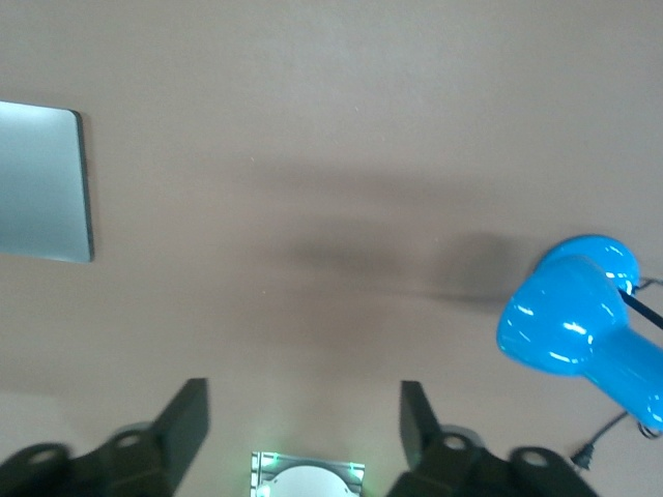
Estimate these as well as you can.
Q1. Could you estimate how far the blue desk lamp seen at (565, 326) is from the camera?
A. 31.9 cm
B. 19.9 cm
C. 51.0 cm
A1. A

Q2. By how much, and which way, is the blue desk lamp seen at (565, 326) off to the side of the gripper?
A. right by 19.7 cm
B. left by 19.7 cm
A2. A

